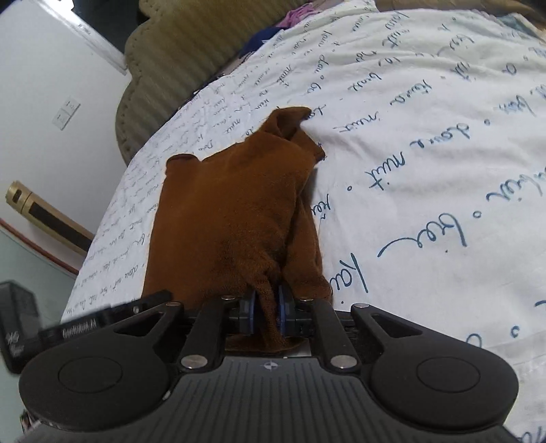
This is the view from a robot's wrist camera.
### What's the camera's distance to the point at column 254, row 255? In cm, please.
Estimated at 13.3 centimetres.

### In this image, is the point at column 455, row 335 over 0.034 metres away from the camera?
Yes.

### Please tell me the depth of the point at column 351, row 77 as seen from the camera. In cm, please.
I'd estimate 23.0 centimetres.

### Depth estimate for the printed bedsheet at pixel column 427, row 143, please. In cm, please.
Somewhere near 13.8 centimetres.

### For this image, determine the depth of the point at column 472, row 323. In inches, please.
That's 3.1 inches.

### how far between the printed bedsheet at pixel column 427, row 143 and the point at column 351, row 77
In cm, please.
Somewhere around 14.2 centimetres.

